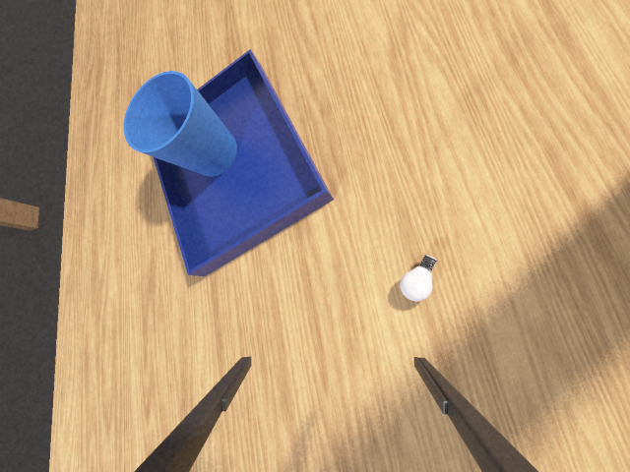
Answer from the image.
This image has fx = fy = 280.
What depth does the camera see the cup seen at (x=165, y=117) at, in inches?
=> 12.5
Between pixel (x=161, y=247) and the bulb seen at (x=418, y=280), which is nearer the lens?
=> bulb seen at (x=418, y=280)
Which of the tray seen at (x=250, y=178) or pixel (x=575, y=343) is the shorter distance from the camera?
=> pixel (x=575, y=343)
Based on this photo, what's the distance between the tray seen at (x=250, y=178) and the cup seen at (x=165, y=117), in inches?
=> 4.5
Depth of pixel (x=29, y=274) from the viewer, in inches?
=> 75.0
